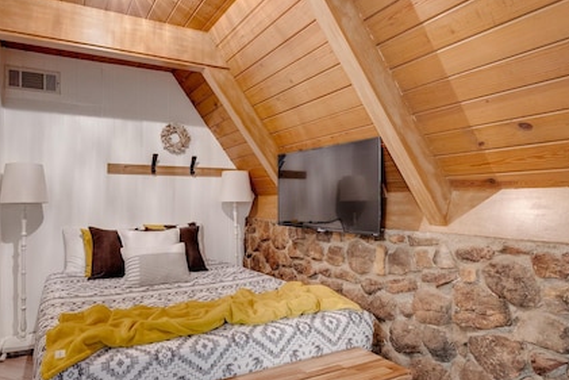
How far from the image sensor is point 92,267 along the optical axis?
2.89 metres

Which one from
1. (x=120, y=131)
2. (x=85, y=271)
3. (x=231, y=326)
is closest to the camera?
(x=231, y=326)

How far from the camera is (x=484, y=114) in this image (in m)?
1.98

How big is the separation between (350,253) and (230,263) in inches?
59.7

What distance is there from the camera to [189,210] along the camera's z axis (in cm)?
390

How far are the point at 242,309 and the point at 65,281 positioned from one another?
1.61 meters

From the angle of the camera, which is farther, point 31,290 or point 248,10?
point 31,290

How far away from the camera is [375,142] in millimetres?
2550

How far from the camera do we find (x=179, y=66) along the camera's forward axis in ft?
9.68

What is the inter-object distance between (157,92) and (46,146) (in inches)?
45.8

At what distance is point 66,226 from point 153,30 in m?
1.84

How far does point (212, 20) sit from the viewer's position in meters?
2.79

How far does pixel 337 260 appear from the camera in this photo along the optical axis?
3073 millimetres

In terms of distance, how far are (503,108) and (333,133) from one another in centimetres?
119

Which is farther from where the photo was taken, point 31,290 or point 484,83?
point 31,290

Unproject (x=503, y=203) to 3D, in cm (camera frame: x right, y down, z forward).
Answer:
(110, 7, 215)

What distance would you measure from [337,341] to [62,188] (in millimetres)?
2645

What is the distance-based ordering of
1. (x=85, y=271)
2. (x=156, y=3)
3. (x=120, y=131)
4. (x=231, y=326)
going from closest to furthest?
(x=231, y=326) < (x=156, y=3) < (x=85, y=271) < (x=120, y=131)

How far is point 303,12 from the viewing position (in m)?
2.28

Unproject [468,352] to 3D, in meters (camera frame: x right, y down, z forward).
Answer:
(0.97, 0.88, 2.23)

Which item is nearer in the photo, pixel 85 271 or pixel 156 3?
pixel 156 3

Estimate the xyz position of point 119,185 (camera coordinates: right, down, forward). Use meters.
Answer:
(-1.58, -0.04, 3.51)

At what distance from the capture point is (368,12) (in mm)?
1989
